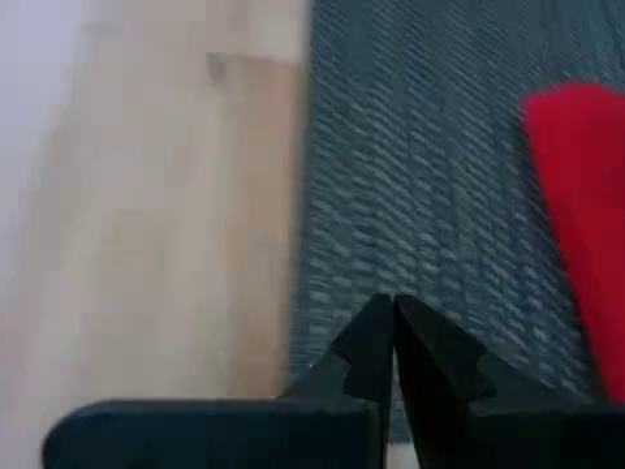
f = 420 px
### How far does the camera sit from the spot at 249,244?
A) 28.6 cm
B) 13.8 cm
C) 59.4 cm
B)

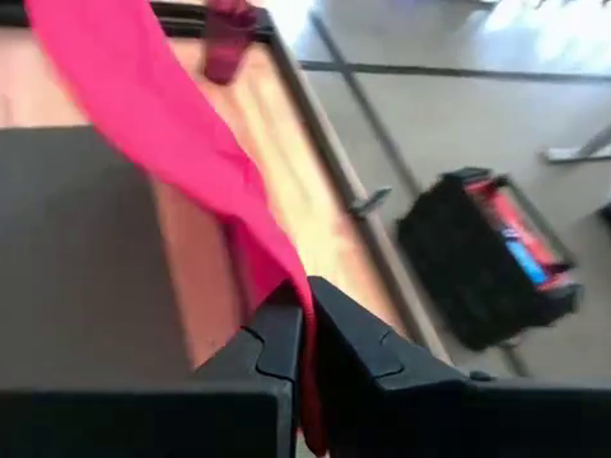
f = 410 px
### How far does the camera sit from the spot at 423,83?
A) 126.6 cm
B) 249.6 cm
B)

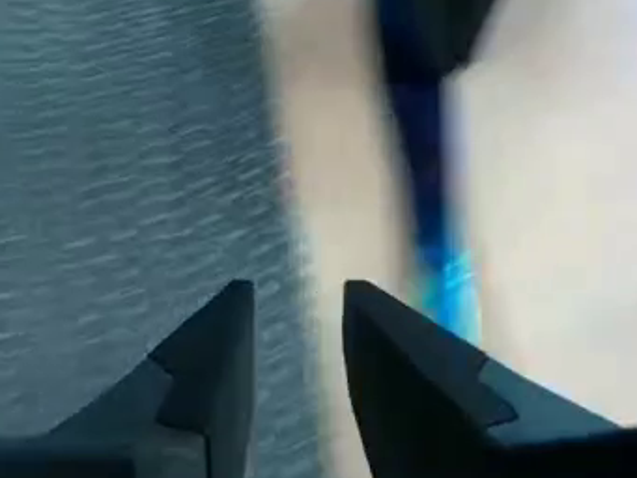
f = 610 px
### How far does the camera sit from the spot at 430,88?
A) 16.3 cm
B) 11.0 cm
A)

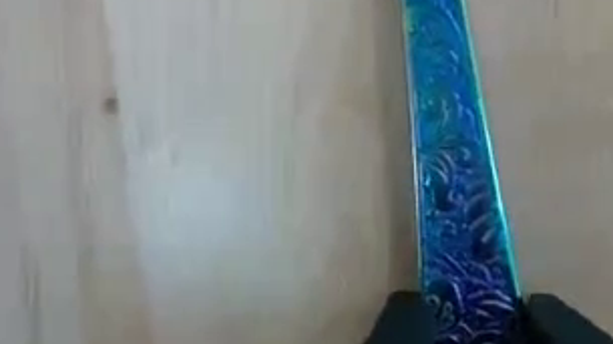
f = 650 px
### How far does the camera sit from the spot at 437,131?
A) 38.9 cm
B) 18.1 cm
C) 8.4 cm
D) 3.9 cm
C)

